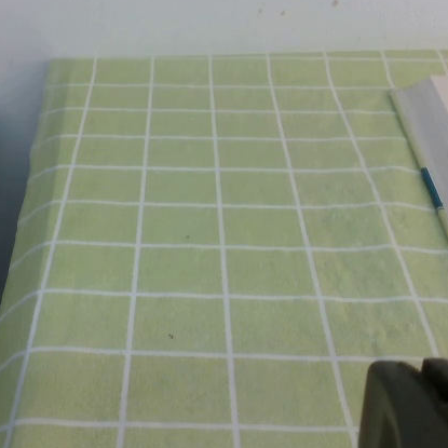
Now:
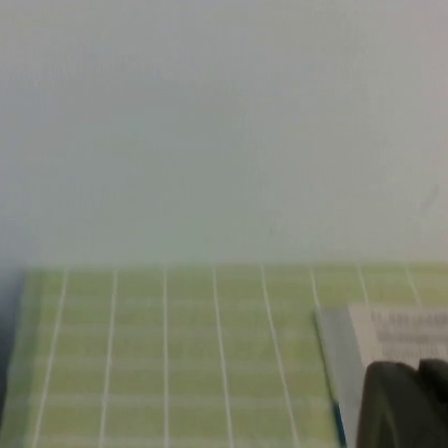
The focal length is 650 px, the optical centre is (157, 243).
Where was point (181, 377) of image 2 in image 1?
[234, 150]
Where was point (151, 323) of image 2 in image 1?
[196, 105]
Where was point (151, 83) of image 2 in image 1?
out of view
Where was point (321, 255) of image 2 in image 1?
[396, 31]
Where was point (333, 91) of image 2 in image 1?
out of view
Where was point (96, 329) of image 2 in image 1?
[131, 111]
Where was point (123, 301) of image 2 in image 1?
[162, 87]
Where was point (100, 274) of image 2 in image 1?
[134, 63]
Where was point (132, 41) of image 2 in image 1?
out of view
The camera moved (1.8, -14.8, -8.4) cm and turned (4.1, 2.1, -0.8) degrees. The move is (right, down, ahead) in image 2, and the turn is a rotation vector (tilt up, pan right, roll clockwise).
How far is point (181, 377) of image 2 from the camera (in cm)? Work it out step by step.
Match in image 1: (234, 150)
Lens distortion: small
With the camera's turn undone = (234, 150) rotated by (-4.1, -2.1, 0.8) degrees = (210, 198)
Disparity in y = 198 - 377 = -179 px
Pixels from centre = 198 - 243 = -45 px
Depth = (focal length × move down - pixels from centre × move ahead) / disparity = (650 × (-14.8) - (-45) × (-8.4)) / (-179) = (-9620 - 378) / (-179) = -9998 / (-179) = 55.9 cm
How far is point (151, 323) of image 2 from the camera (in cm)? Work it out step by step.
Match in image 1: (196, 105)
Lens distortion: small
With the camera's turn undone = (196, 105) rotated by (-4.1, -2.1, 0.8) degrees = (173, 154)
Disparity in y = 154 - 323 = -169 px
Pixels from centre = 154 - 243 = -89 px
Depth = (focal length × move down - pixels from centre × move ahead) / disparity = (650 × (-14.8) - (-89) × (-8.4)) / (-169) = (-9620 - 747.6) / (-169) = -10367.6 / (-169) = 61.3 cm
